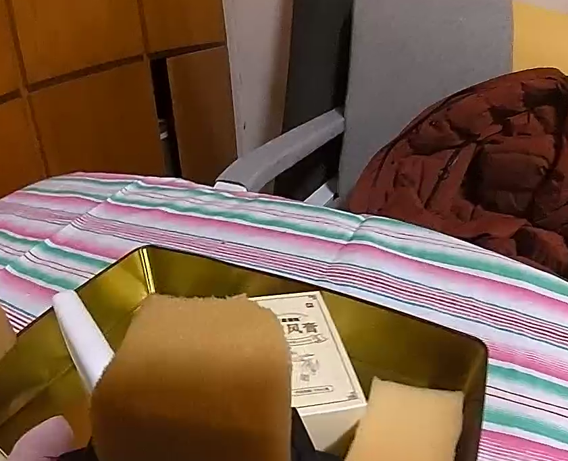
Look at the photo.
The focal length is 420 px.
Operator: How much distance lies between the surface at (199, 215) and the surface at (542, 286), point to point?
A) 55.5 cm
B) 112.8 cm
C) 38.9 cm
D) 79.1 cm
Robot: C) 38.9 cm
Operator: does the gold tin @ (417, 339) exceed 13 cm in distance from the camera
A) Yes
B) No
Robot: A) Yes
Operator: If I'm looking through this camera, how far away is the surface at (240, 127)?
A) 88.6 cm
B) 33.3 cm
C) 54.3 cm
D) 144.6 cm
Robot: D) 144.6 cm
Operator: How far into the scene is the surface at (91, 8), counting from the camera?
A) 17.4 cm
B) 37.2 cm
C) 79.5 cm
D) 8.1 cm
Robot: C) 79.5 cm
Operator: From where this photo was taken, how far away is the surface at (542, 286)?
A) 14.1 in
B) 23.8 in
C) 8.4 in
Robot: A) 14.1 in
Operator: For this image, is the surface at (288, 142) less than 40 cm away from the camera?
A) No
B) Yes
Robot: A) No
